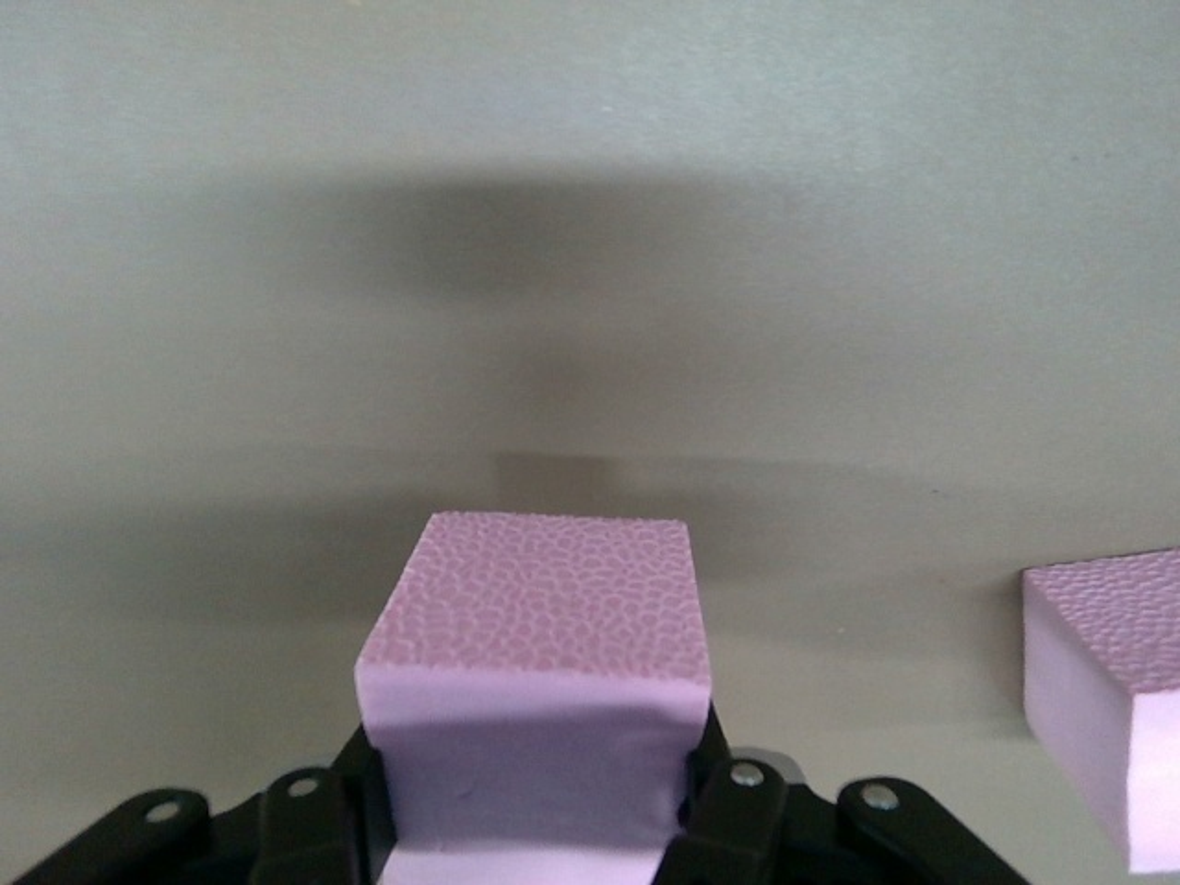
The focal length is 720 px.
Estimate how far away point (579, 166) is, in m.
0.195
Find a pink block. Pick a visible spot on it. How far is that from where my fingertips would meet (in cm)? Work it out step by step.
Where the fingertips would meet: at (547, 705), depth ≈ 16.4 cm
Pink block: at (1103, 616), depth ≈ 20.3 cm
Ahead = object depth - fingertip depth = 20.3 - 16.4 = 3.9 cm
Right of the fingertips ≈ 15.7 cm
Down from the fingertips ≈ -1.0 cm
Distance = √(ahead² + right² + down²) = √(3.9² + 15.7² + (-1.0)²) = 16.2 cm
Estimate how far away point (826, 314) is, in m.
0.204
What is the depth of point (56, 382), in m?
0.230
